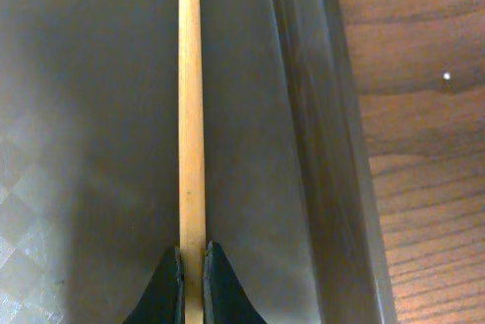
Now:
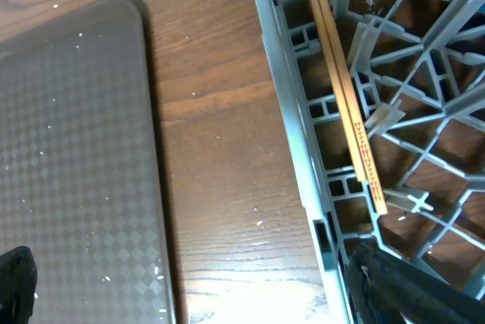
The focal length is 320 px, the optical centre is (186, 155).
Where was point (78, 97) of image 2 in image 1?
[0, 43]
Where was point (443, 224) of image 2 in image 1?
out of view
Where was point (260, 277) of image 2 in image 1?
out of view
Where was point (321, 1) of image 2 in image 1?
out of view
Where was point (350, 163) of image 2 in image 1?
out of view
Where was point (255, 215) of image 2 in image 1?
out of view
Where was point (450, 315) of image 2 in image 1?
on the gripper
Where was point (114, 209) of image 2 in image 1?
out of view
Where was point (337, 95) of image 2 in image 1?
out of view
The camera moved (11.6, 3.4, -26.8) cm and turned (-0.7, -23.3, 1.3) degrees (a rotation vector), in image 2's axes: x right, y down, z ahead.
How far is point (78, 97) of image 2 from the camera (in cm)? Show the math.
Match in image 1: (0, 43)
Lens distortion: small
With the camera's turn undone = (0, 43) rotated by (0.7, 23.3, -1.3) degrees = (145, 56)
Shift in x = 145 - 78 = 67 px
Pixels from centre = 145 - 186 = -41 px
Depth = (focal length * move right - pixels from centre * move ahead) / shift = (320 * 11.6 - (-41) * (-26.8)) / 67 = (3712 - 1098.8) / 67 = 2613.2 / 67 = 39.0 cm
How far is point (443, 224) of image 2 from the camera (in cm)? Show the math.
Match in image 1: out of view, so can't triangulate
Depth by eye: about 22.7 cm
